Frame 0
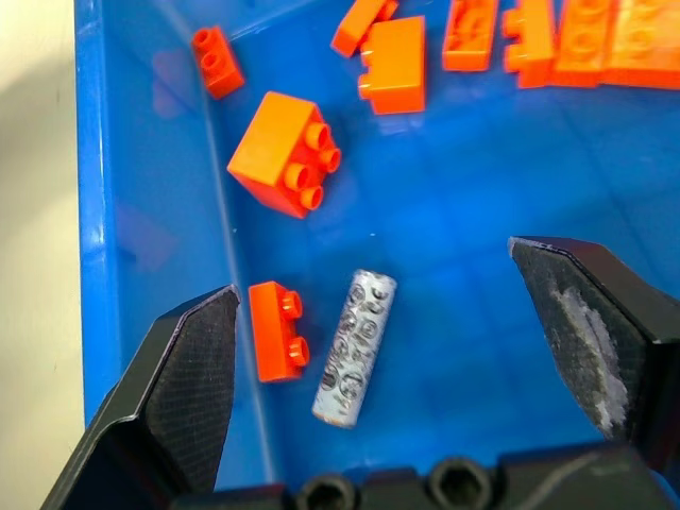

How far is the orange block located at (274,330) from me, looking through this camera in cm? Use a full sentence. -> In this image, the depth of the orange block located at (274,330) is roughly 14.0 centimeters.
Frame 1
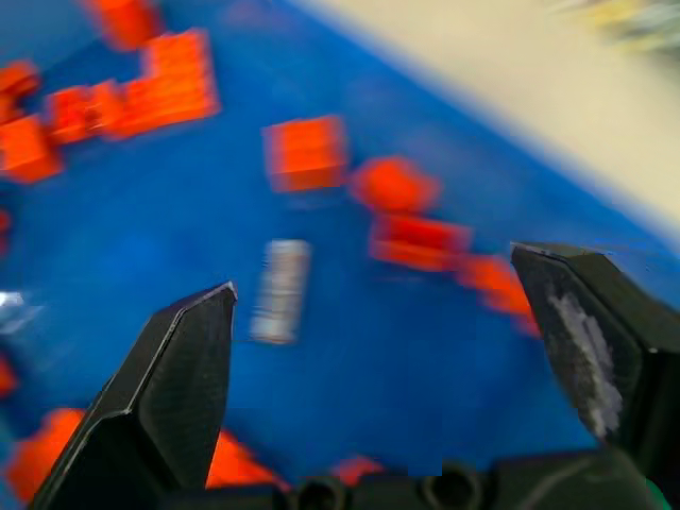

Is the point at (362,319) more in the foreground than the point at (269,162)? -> yes
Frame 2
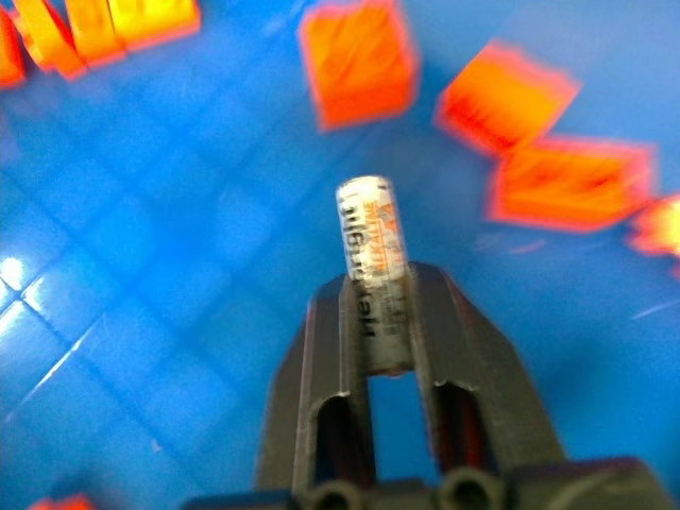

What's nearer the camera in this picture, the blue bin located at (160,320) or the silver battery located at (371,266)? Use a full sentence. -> Comparing the blue bin located at (160,320) and the silver battery located at (371,266), the smaller distance from the camera belongs to the silver battery.
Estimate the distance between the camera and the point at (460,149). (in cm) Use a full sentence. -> Seen from the camera, the point at (460,149) lies at a depth of 15.4 centimeters.
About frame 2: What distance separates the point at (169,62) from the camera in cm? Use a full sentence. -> The camera sees the point at (169,62) at a depth of 17.8 centimeters.
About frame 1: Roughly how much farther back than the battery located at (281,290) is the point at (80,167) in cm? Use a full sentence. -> The difference in camera distance, the point at (80,167) minus the battery located at (281,290), is 3.0 centimeters.
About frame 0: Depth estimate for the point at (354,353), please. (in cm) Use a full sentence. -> Along the camera's viewing axis, the point at (354,353) is 13.5 centimeters out.
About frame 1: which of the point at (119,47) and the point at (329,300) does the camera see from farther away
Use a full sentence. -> Between the point at (119,47) and the point at (329,300), the more distant from the lens is the point at (119,47).
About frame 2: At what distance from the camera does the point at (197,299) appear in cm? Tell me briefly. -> The point at (197,299) sits 15.0 centimeters from the camera.
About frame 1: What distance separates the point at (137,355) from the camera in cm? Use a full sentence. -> Measured from the camera, the point at (137,355) is 7.0 centimeters away.
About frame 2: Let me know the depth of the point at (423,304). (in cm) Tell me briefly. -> The depth at the point at (423,304) is 8.0 centimeters.
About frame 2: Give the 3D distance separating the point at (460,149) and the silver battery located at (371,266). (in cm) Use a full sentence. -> From the point at (460,149) to the silver battery located at (371,266) it is 8.0 centimeters.
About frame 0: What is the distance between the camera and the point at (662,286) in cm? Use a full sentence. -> The estimated depth of the point at (662,286) from the camera is 12.4 centimeters.
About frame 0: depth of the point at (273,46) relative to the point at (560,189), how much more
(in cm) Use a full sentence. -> Depth-wise, the point at (273,46) exceeds the point at (560,189) by 5.2 centimeters.
